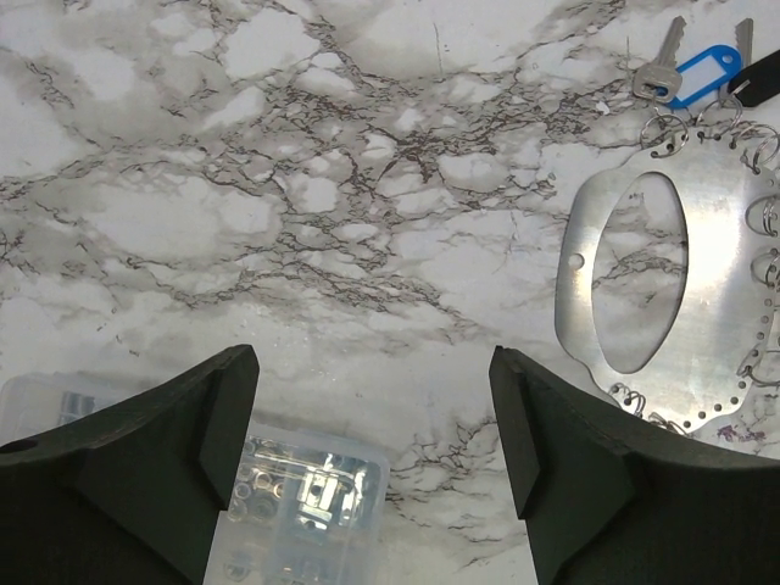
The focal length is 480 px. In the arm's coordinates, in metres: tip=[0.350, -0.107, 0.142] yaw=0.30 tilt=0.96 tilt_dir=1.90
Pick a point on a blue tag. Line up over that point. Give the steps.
Blue tag: pixel (724, 55)
Going straight down, the gripper lands at: (390, 350)
Gap right in the image ≈ 0.192 m
Gap up in the image ≈ 0.168 m
Image right, in the arm's axes = (cos(yaw), sin(yaw)) = (cos(0.30), sin(0.30)) = (0.955, 0.296)
Image up, in the arm's axes = (-sin(yaw), cos(yaw)) = (-0.296, 0.955)
Move = gap right · image right + gap up · image up = 0.192 · (0.955, 0.296) + 0.168 · (-0.296, 0.955) = (0.134, 0.217) m
New position = tip + move = (0.350, -0.107) + (0.134, 0.217) = (0.484, 0.110) m
Distance to move = √(0.134² + 0.217²) = 0.255 m
Already lined up (within 0.02 m)? 0.255 ≥ 0.02, so no
